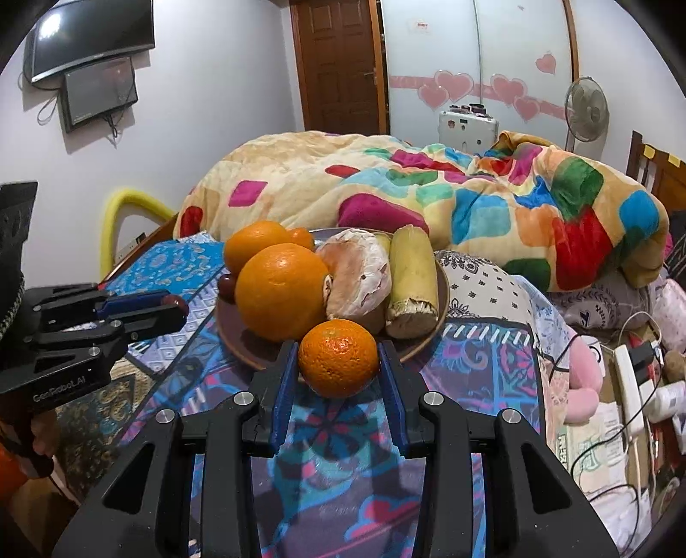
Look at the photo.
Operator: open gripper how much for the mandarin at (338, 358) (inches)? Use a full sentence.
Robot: The mandarin at (338, 358) is roughly 1.4 inches across.
